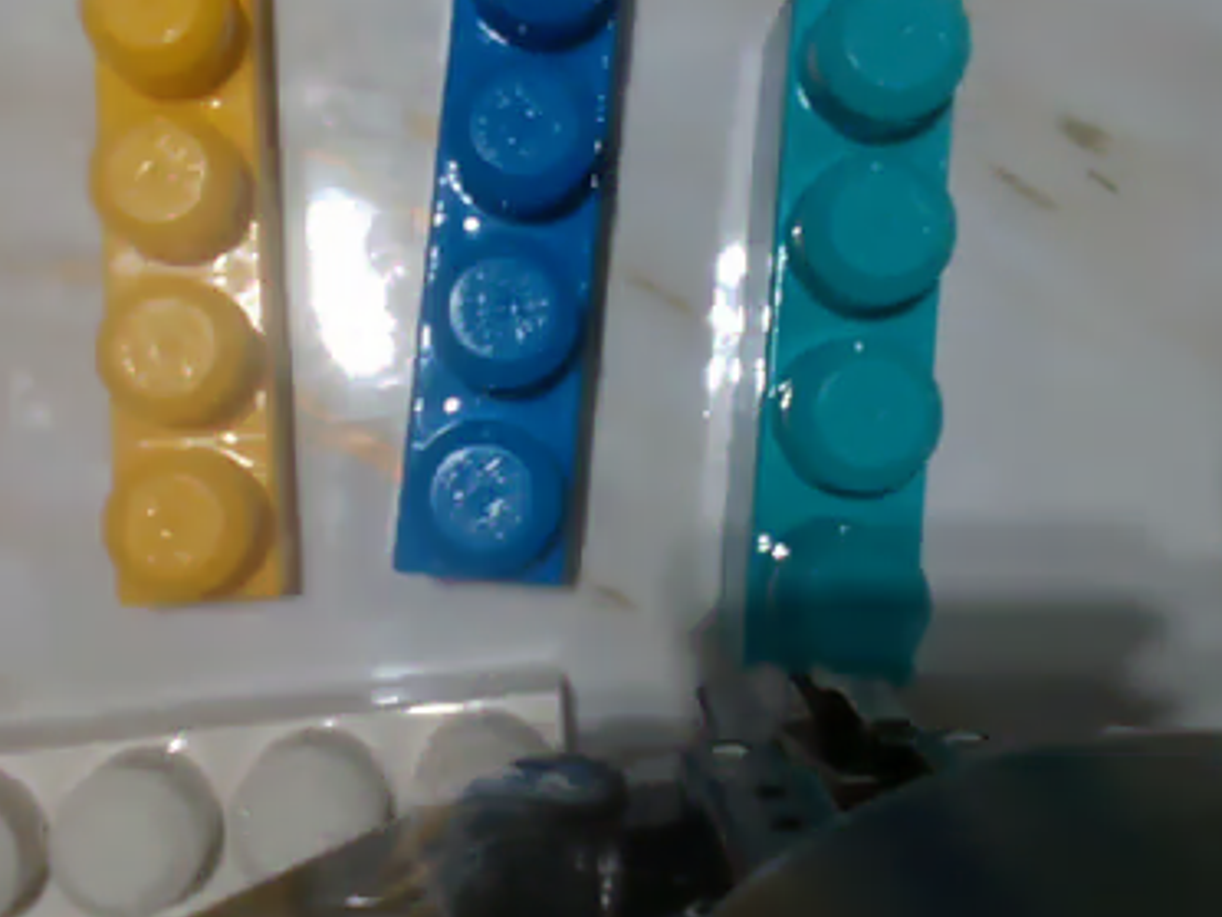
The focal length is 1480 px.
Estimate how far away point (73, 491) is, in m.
0.284
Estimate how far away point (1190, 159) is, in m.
0.303
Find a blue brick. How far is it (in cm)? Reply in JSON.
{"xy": [520, 211], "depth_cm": 24.2}
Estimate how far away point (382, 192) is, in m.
0.295
